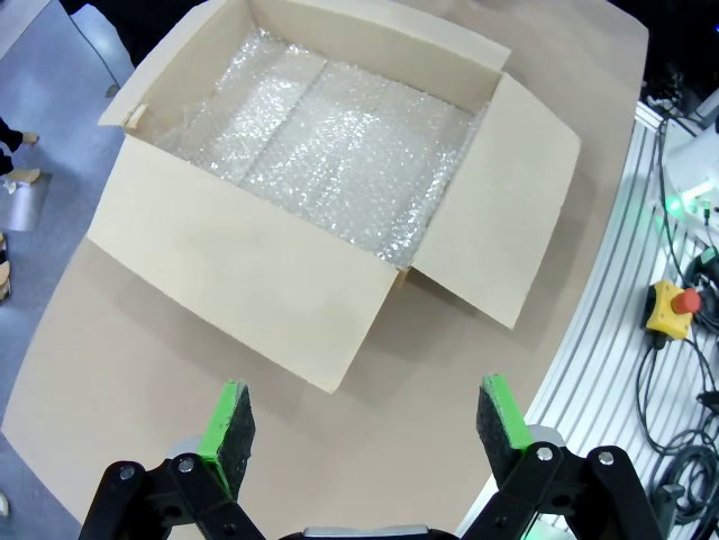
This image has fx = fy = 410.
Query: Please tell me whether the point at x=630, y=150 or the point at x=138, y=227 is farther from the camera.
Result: point at x=630, y=150
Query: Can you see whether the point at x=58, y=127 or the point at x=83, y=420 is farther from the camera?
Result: point at x=58, y=127
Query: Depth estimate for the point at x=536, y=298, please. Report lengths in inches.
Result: 17.4
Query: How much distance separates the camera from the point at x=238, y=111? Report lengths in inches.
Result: 19.3
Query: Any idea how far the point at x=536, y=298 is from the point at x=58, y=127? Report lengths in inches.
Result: 89.9
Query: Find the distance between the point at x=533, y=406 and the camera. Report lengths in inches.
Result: 21.7
